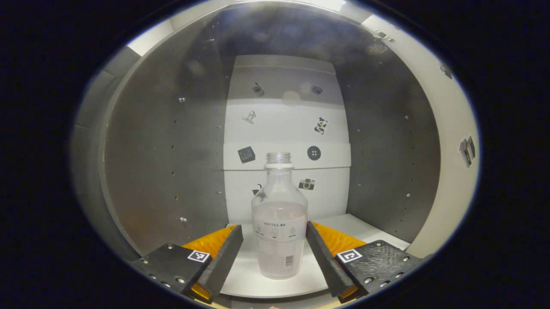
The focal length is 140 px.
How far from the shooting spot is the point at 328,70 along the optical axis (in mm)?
409

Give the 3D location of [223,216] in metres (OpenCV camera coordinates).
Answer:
(-0.131, 0.178, 0.310)

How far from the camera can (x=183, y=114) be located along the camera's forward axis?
15.0 cm

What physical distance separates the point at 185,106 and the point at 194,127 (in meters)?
0.046

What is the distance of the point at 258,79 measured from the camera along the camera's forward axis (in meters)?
0.388

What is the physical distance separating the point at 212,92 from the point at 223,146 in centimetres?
17.0

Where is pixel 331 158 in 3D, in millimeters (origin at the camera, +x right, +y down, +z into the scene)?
(172, 7, 380)

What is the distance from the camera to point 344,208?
0.376 metres

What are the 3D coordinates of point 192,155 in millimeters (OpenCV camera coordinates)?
(-125, -1, 185)

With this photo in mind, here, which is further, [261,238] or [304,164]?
[304,164]

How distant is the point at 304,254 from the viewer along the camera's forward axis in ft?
0.632

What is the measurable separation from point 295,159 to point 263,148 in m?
0.093

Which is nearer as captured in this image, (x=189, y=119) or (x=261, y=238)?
(x=261, y=238)

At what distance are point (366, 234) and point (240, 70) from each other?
66.7cm

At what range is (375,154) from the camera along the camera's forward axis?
10.76 inches

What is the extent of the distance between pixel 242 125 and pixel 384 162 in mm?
383

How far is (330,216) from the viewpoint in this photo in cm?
36.9

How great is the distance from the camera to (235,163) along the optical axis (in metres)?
0.359

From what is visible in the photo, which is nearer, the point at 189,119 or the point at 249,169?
the point at 189,119

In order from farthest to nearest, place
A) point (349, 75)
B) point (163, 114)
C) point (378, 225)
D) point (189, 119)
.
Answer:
1. point (349, 75)
2. point (378, 225)
3. point (189, 119)
4. point (163, 114)

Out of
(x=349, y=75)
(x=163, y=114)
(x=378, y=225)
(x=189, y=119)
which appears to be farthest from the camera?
(x=349, y=75)

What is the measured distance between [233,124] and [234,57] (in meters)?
0.322

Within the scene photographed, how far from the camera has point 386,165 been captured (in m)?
0.231
